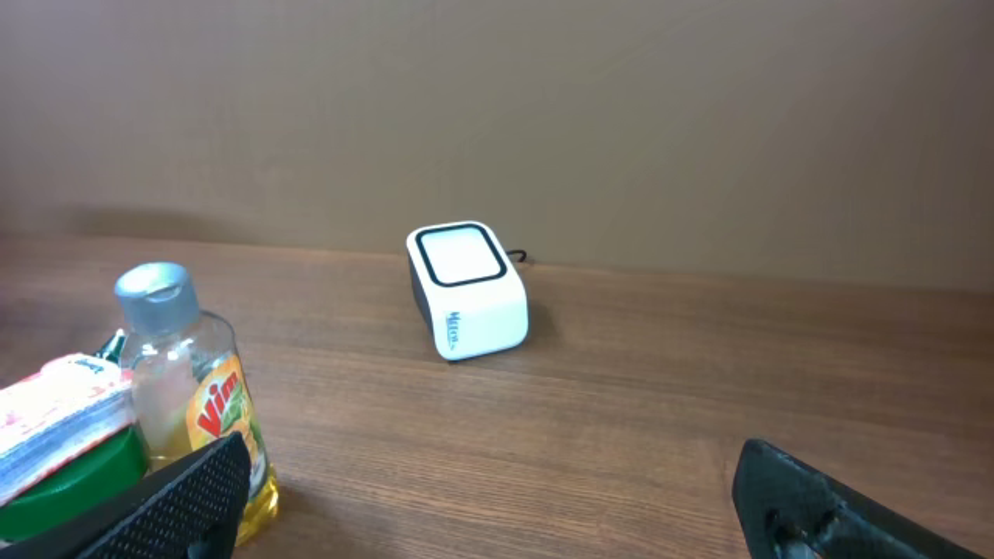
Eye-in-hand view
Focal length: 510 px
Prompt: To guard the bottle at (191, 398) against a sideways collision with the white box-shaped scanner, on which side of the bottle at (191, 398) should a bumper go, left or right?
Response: right

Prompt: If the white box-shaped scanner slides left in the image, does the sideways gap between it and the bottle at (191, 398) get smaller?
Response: yes

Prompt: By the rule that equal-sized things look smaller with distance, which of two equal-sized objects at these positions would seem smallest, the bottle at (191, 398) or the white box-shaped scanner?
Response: the white box-shaped scanner

